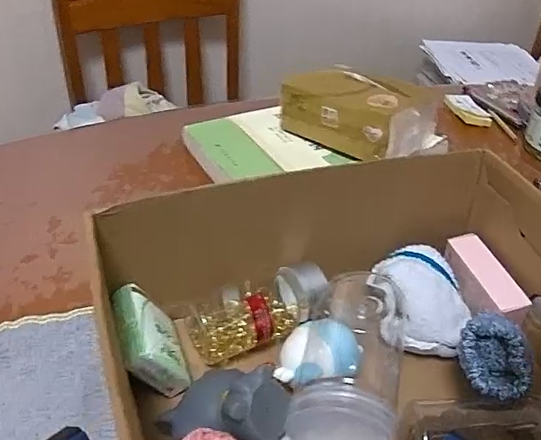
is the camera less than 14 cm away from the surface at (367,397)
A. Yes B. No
B
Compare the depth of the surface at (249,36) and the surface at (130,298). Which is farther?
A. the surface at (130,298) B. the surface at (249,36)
B
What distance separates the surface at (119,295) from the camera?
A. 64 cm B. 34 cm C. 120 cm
B
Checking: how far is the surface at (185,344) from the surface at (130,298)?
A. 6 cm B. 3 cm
A
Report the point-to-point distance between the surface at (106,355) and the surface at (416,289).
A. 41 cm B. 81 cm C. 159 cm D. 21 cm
D
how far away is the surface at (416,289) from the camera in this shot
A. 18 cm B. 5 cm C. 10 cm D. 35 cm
D
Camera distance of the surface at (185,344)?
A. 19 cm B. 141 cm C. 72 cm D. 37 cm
D
